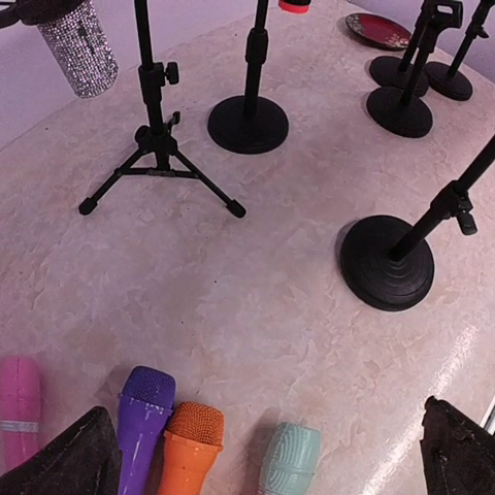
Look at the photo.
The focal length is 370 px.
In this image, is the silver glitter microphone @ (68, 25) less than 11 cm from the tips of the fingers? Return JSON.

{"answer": false}

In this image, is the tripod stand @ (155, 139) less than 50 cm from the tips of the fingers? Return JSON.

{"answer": true}

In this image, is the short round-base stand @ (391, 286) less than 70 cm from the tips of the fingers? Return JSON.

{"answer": true}

